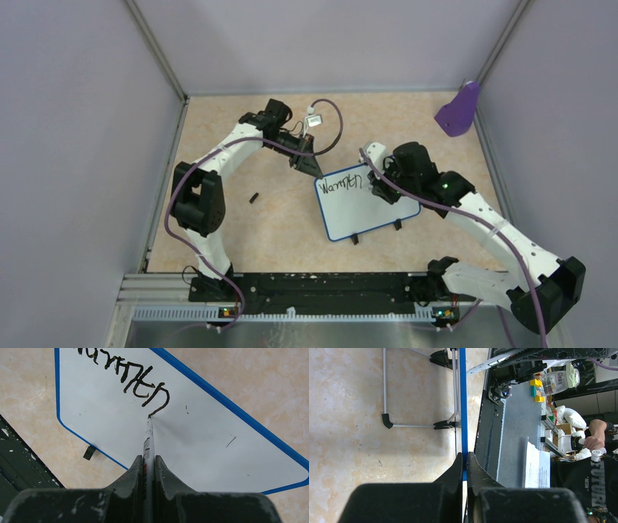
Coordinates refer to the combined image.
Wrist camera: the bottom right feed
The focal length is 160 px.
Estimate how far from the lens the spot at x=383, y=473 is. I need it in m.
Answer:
It's 0.258m away.
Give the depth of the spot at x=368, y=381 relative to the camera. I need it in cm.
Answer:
Looks like 24.9cm.
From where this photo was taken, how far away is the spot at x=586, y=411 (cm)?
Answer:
The depth is 313.1cm.
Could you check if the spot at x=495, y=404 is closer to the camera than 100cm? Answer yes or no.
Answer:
Yes.
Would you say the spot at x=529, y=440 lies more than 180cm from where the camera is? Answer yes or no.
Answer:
No.
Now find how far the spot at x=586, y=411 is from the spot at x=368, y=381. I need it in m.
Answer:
3.887m
